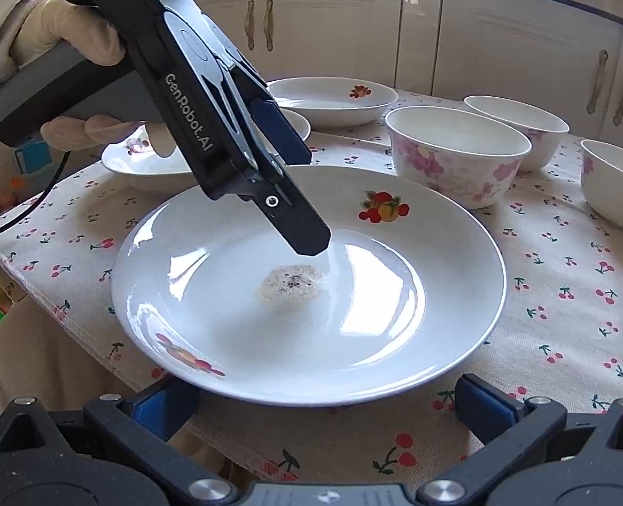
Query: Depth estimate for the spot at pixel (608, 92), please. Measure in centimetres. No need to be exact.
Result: 58
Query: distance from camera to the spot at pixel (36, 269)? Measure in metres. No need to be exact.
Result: 0.22
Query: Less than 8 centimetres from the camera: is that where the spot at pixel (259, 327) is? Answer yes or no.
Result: No
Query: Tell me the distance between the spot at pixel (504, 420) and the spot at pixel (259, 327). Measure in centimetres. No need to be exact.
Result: 11
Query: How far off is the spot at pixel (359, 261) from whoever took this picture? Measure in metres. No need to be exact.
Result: 0.21
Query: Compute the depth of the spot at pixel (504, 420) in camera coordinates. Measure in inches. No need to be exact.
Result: 4
